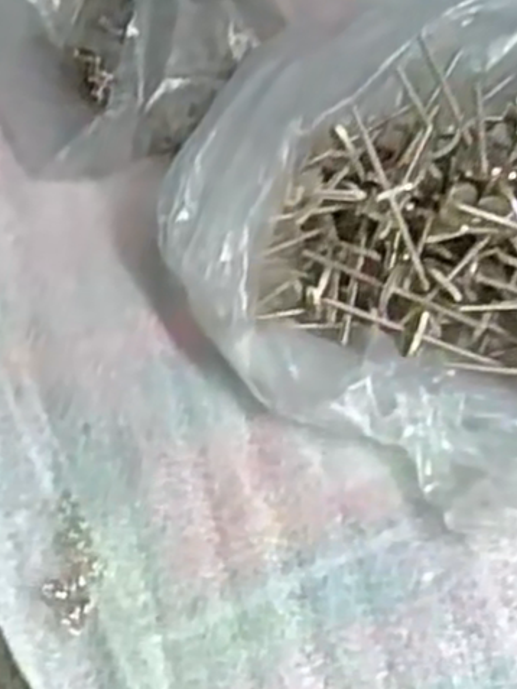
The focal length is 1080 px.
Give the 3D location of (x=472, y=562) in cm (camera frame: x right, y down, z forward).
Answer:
(6.2, 6.3, 30.7)

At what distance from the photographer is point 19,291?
35.9 cm

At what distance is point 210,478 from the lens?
32.1 cm

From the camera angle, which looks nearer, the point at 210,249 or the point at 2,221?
the point at 210,249

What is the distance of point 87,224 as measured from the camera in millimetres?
376

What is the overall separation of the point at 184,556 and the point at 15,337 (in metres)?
0.094

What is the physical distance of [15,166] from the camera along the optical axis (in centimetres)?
39.0

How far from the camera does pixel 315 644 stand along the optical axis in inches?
11.63

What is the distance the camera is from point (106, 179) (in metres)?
0.387

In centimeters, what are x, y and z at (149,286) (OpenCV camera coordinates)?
(-3.6, -1.8, 35.6)

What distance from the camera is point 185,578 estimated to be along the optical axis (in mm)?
306

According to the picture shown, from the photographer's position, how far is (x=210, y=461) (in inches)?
12.76

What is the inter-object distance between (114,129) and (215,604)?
0.167m

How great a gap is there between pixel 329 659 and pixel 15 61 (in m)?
0.256

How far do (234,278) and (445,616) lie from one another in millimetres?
118

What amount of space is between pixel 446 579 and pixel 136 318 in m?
0.129

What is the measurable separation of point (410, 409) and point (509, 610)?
0.064 m

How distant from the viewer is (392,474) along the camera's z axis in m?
0.324

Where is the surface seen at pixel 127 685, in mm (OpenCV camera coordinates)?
(-36, 94, 290)
